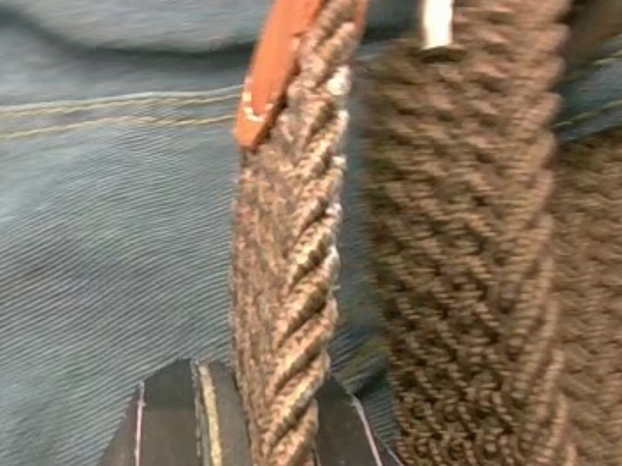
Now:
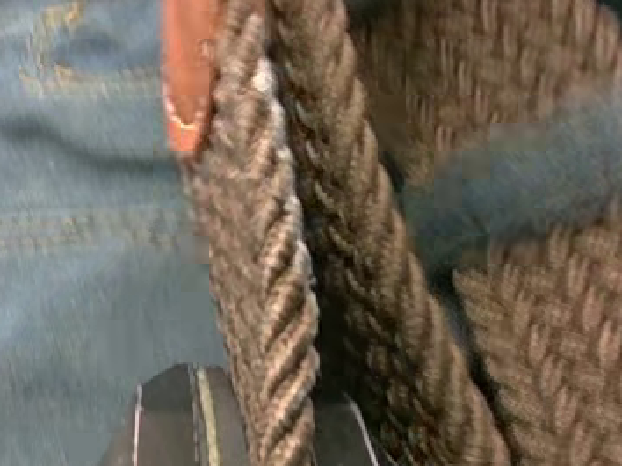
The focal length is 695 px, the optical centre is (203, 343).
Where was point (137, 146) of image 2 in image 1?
[132, 36]
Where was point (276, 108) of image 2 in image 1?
moved
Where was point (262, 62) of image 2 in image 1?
moved
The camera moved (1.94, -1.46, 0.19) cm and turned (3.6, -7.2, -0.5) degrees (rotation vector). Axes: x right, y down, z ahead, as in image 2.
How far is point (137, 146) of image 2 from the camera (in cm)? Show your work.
In image 1: (132, 36)
Lens distortion: small
With the camera's turn undone = (132, 36) rotated by (-3.6, 7.2, 0.5) degrees = (223, 88)
Disparity in x = 223 - 137 = 86 px
Pixels from centre = 223 - 203 = 20 px
Depth = (focal length * move right - pixels from centre * move ahead) / disparity = (695 * 1.94 - 20 * 0.19) / 86 = (1348.3 - 3.8) / 86 = 1344.5 / 86 = 15.6 cm
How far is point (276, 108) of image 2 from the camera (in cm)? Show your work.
In image 1: it moved, so can't triangulate
Depth by eye ≈ 6.8 cm
